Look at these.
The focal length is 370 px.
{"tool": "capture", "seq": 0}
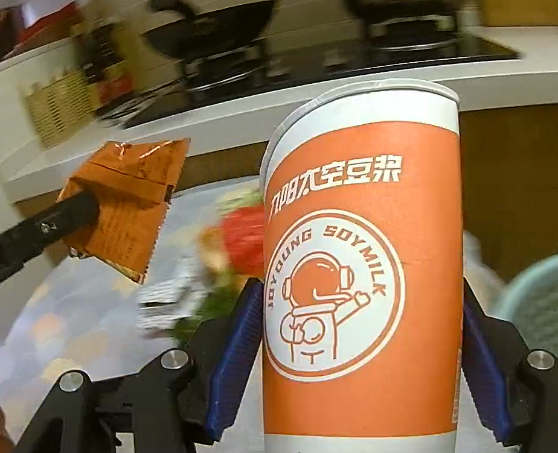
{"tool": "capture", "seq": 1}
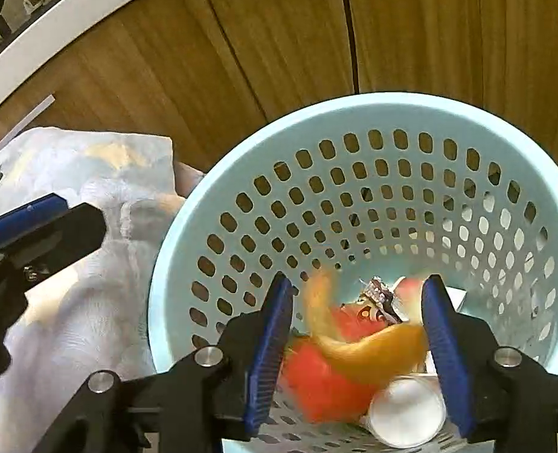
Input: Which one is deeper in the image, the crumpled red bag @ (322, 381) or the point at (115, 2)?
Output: point at (115, 2)
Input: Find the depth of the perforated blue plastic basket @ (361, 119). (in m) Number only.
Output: 0.274
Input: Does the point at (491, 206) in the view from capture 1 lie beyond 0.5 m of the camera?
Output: no
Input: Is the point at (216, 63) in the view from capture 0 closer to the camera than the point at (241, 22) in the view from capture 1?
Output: no
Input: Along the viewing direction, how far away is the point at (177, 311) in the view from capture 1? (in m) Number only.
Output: 0.237
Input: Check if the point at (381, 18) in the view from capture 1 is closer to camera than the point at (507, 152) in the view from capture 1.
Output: no
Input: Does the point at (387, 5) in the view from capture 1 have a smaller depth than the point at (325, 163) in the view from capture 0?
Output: no
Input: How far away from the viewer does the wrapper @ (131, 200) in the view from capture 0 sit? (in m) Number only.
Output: 0.200
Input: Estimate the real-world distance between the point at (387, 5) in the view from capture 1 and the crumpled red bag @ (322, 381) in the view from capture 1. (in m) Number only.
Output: 0.473
